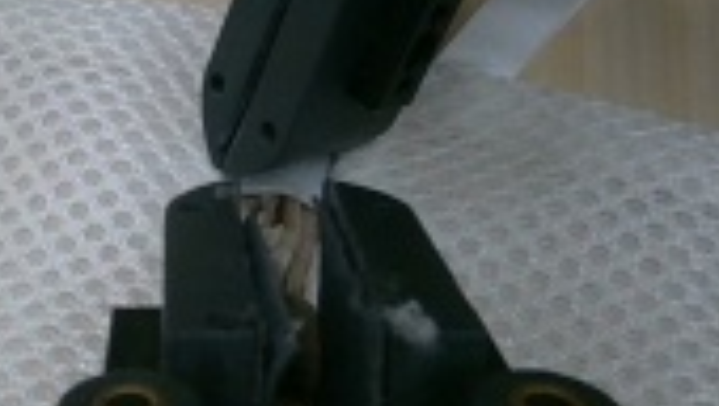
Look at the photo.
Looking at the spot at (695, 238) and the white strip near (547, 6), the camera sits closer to the spot at (695, 238).
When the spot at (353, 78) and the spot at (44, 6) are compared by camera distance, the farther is the spot at (44, 6).
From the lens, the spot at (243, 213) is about 92 millimeters away.
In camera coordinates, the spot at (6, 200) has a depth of 126 millimeters.
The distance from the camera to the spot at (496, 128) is 134 millimeters.
